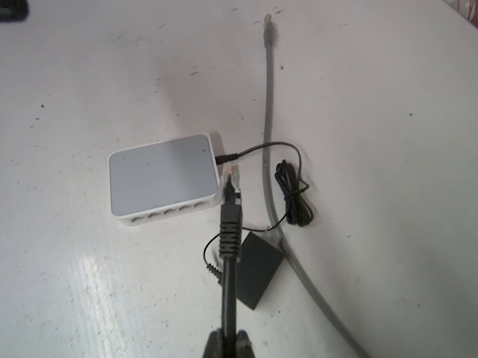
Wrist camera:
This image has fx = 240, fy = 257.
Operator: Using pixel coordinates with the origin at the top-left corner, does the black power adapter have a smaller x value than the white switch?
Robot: no
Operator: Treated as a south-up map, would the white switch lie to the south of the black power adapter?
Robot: yes
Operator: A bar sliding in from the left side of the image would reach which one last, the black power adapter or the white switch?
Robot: the black power adapter
